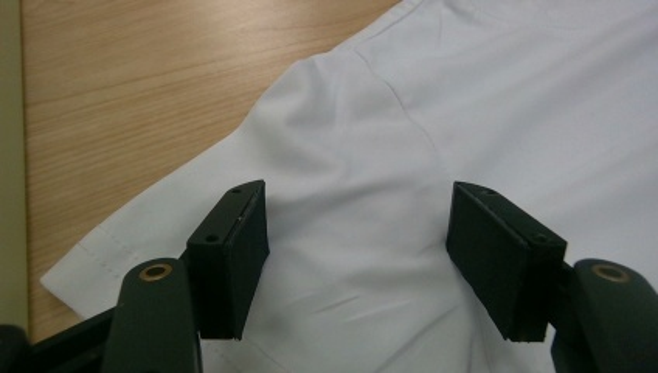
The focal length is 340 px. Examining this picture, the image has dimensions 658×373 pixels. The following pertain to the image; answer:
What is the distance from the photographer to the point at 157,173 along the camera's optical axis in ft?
0.389

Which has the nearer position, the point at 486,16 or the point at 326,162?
the point at 326,162

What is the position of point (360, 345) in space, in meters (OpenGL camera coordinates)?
(0.008, -0.039, -0.082)

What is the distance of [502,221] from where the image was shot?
7.3cm

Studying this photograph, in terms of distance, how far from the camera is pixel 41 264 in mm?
103

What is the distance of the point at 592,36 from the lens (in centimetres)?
15.4

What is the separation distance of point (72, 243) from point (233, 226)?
0.071 meters

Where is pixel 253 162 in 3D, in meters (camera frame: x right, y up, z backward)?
(-0.024, 0.008, -0.108)

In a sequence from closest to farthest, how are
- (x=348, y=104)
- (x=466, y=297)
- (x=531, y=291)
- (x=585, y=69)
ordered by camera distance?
(x=531, y=291), (x=466, y=297), (x=348, y=104), (x=585, y=69)

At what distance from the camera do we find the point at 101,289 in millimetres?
86

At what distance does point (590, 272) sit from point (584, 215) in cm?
6.4

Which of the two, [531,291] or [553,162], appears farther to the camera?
[553,162]

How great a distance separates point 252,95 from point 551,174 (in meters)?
0.117

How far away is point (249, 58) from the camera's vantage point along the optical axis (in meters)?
0.146

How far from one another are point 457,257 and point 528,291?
0.080 feet

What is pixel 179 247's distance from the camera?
9.2 centimetres

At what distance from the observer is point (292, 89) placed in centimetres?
13.3
